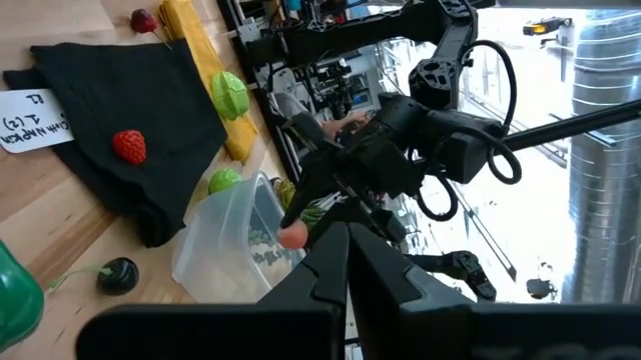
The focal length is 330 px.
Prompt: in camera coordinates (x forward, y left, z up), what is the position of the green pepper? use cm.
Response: (13.6, 12.7, -4.6)

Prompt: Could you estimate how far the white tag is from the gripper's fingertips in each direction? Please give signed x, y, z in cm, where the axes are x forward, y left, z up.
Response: (9.0, 18.9, 5.5)

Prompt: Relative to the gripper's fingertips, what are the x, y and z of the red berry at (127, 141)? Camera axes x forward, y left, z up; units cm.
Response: (14.7, 16.5, 5.2)

